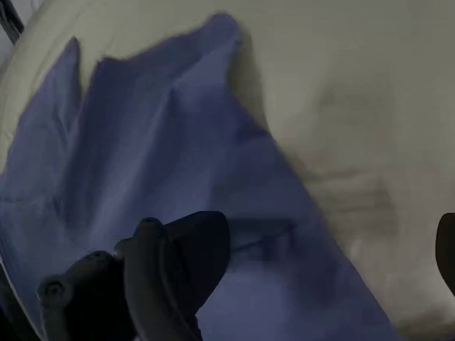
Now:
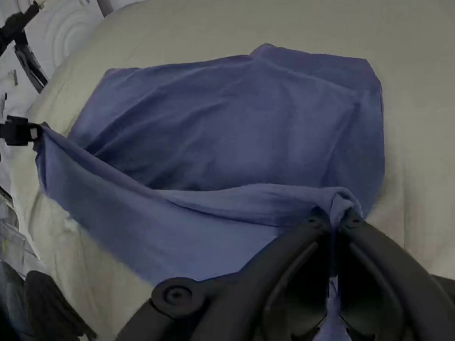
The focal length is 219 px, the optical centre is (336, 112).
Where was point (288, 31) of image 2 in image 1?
[323, 0]
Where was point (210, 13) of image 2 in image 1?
out of view
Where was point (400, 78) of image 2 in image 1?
out of view
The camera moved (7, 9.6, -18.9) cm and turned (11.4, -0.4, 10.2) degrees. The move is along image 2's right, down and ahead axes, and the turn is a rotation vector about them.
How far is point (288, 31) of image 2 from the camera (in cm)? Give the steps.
Match in image 1: (323, 0)
Lens distortion: too large to triangulate
Depth ≈ 42.6 cm
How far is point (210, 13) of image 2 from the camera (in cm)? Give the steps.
Match in image 1: out of view, so can't triangulate
Depth ≈ 52.8 cm
